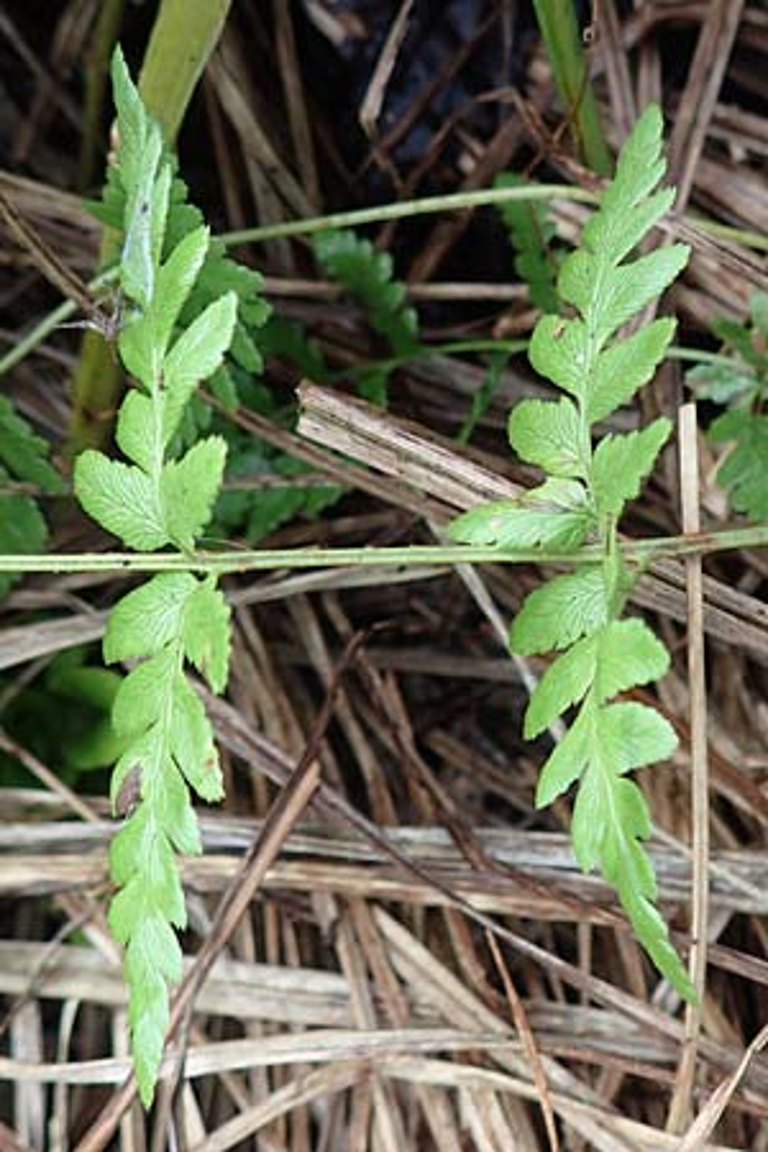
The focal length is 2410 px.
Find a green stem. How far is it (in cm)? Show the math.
Location: (408, 211)
Edges: (221, 236), (595, 193)
Size in pixels = sqrt((595 - 221)^2 + (236 - 193)^2) = 376 px
Real size ≈ 4.3 cm
Distance from the camera = focal length * real size / size in pixels = 2410 * 4.3 / 376 = 27.6 cm
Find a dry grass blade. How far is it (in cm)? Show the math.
Location: (700, 779)
Edges: (684, 1127), (695, 405)
Size in pixels = sqrt((695 - 684)^2 + (1127 - 405)^2) = 722 px
Real size ≈ 7.9 cm
Distance from the camera = focal length * real size / size in pixels = 2410 * 7.9 / 722 = 26.4 cm
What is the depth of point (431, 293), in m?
0.312
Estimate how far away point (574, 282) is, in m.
0.238
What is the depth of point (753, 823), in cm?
28.4
